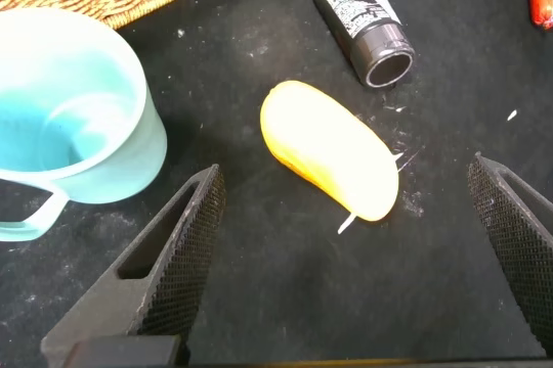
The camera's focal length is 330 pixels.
- If this photo were printed on thin paper and held up to a light, would the teal mug look to the left or right of the yellow mango when seen from the back?
- right
- Suppose the teal mug and a cup placed at the exact middle of the image trade positions. Which way does the teal mug travel, left or right?
- right
